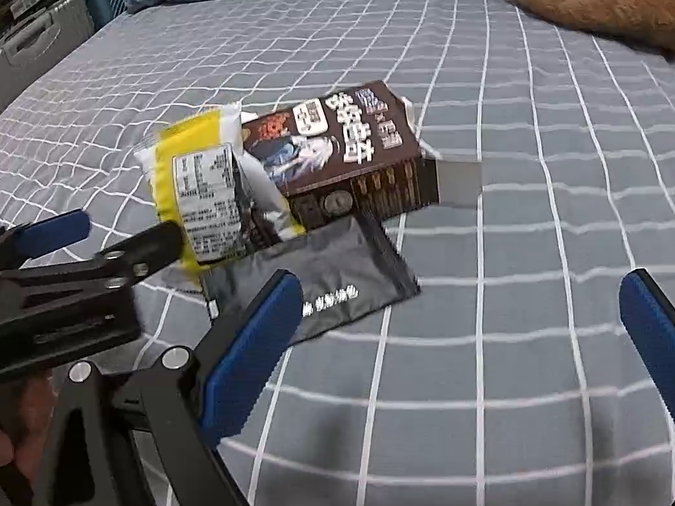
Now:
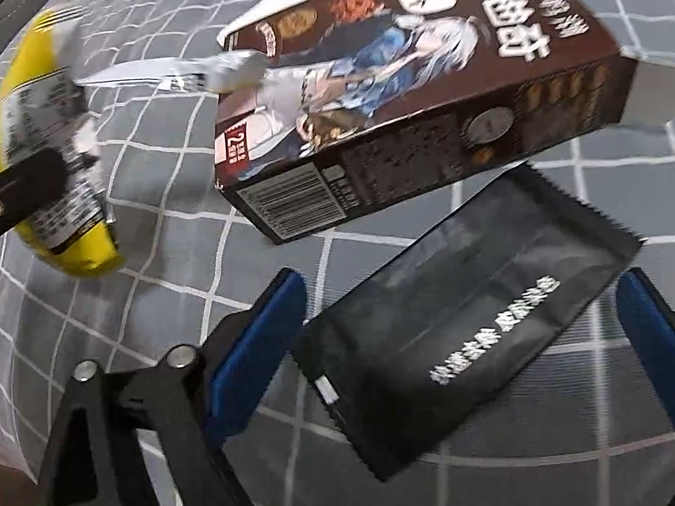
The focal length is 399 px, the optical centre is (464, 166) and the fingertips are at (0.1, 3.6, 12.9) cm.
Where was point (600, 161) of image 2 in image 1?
[417, 230]
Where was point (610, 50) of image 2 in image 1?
[413, 154]
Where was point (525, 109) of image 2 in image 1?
[359, 193]
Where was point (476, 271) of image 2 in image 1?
[312, 270]
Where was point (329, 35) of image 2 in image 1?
[255, 146]
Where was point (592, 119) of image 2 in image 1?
[415, 199]
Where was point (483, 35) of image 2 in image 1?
[336, 148]
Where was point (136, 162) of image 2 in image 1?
[133, 210]
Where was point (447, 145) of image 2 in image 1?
[314, 213]
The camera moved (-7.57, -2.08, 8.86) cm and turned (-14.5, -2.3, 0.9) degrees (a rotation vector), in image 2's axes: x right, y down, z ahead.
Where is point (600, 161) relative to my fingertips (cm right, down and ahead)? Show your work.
In image 1: (417, 230)
Lens distortion: small
Without the rotation = (417, 230) rotated by (14.5, 2.3, -0.9) degrees = (434, 129)
Disparity in x = 434 - 600 = -166 px
Pixels from centre = 434 - 464 = -30 px
Depth = (focal length * move right - pixels from centre * move ahead) / disparity = (399 * (-7.57) - (-30) * 8.86) / (-166) = (-3020.43 - (-265.8)) / (-166) = -2754.63 / (-166) = 16.6 cm
Right of the camera: about 5.9 cm
Down from the camera: about -0.2 cm
Offset = (right, down, depth) - fingertips = (5.9, -0.2, 16.6) - (0.1, 3.6, 12.9) = (5.8, -3.8, 3.7) cm
Between the fingers? no
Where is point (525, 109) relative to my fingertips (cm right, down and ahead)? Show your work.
In image 1: (359, 193)
Lens distortion: small
Without the rotation = (359, 193) rotated by (14.5, 2.3, -0.9) degrees = (374, 93)
Disparity in x = 374 - 525 = -151 px
Pixels from centre = 374 - 464 = -90 px
Depth = (focal length * move right - pixels from centre * move ahead) / disparity = (399 * (-7.57) - (-90) * 8.86) / (-151) = (-3020.43 - (-797.4)) / (-151) = -2223.03 / (-151) = 14.7 cm
Right of the camera = (x - centre x) * depth / focal length = (525 - 464) * 14.7 / 399 = 2.2 cm
Down from the camera = (y - centre y) * depth / focal length = (109 - 166) * 14.7 / 399 = -2.1 cm
Offset = (right, down, depth) - fingertips = (2.2, -2.1, 14.7) - (0.1, 3.6, 12.9) = (2.1, -5.7, 1.8) cm
Between the fingers? no
